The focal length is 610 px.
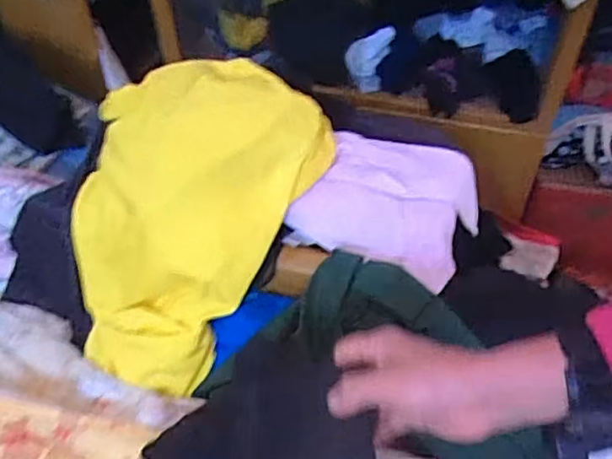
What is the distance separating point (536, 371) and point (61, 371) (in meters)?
0.63

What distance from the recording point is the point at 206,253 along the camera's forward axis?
73.5 centimetres

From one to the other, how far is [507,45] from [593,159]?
13.02 inches

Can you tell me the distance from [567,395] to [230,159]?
1.592 ft

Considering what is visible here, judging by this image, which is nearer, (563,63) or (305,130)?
(305,130)

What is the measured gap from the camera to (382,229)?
793mm

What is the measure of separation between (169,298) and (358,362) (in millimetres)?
349

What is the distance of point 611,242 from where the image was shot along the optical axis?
4.875 feet

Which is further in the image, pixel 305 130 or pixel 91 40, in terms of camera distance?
pixel 91 40

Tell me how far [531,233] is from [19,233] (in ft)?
3.62

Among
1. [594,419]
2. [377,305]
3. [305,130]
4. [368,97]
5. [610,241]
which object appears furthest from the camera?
[610,241]

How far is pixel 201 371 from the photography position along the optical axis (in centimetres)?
74.7

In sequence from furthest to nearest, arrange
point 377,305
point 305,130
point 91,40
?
point 91,40, point 305,130, point 377,305

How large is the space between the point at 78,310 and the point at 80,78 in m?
0.55

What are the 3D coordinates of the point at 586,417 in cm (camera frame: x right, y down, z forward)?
(18.8, 12.6, 40.8)

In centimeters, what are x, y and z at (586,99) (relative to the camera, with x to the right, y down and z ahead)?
(65.5, -30.3, 142.2)

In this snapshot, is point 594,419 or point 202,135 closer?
point 594,419

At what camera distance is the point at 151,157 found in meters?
0.75

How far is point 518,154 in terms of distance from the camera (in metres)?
1.34

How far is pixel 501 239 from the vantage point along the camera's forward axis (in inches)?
56.36

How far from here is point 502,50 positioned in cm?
142.7

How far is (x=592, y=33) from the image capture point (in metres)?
1.38

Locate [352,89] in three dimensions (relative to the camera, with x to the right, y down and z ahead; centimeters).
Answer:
(10.0, -30.0, 129.8)
